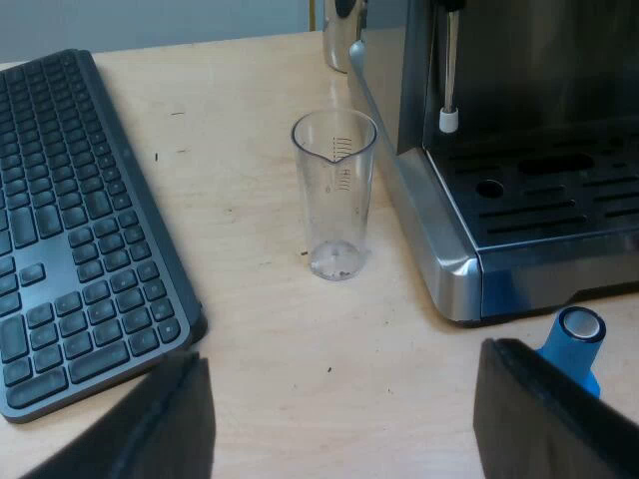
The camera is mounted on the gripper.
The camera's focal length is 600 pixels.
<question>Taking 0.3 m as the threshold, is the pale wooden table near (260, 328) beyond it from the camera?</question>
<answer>Yes</answer>
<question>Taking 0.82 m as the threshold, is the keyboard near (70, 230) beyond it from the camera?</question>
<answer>No</answer>
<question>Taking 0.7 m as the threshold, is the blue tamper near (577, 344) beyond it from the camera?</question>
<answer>No</answer>
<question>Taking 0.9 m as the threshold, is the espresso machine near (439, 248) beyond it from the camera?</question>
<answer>No</answer>
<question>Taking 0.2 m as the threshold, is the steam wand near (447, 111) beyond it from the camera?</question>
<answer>Yes</answer>
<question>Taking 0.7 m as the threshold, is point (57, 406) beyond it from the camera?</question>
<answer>No</answer>
